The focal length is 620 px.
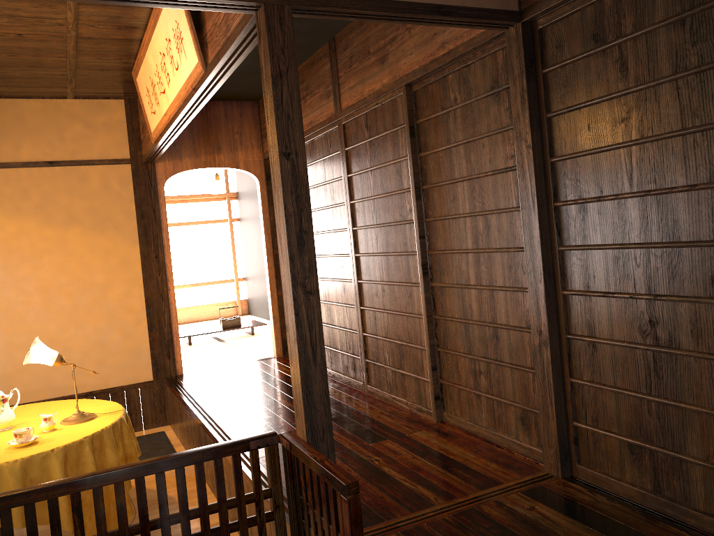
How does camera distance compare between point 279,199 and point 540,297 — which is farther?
point 540,297

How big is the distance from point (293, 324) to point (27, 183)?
412 cm

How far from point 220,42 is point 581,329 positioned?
2035mm

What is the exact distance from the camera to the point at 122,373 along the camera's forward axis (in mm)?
5605

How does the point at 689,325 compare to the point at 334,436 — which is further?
the point at 334,436

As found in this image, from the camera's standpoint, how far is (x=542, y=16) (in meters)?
2.62

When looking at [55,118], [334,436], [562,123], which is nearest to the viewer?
[562,123]

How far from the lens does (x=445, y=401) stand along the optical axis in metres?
3.67

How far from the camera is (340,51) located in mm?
4362

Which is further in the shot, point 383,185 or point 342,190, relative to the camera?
point 342,190

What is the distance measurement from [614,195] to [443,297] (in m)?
1.39

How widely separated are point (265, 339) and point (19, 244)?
3070mm

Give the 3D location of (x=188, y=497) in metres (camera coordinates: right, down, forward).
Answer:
(-1.10, 1.61, 4.03)

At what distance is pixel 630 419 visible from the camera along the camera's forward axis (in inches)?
96.0

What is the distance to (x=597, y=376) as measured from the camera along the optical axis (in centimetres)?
257

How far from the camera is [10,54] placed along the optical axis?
4.23m

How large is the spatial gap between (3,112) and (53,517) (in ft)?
14.6

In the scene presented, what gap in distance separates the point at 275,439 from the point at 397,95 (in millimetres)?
2293

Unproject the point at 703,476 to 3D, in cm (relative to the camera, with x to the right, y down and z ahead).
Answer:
(122, 79, 217)

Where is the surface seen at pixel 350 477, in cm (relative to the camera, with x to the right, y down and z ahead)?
(-2, 62, 168)

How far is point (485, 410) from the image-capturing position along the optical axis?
331 cm

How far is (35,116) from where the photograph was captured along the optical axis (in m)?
5.35

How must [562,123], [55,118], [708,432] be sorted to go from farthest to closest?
[55,118]
[562,123]
[708,432]
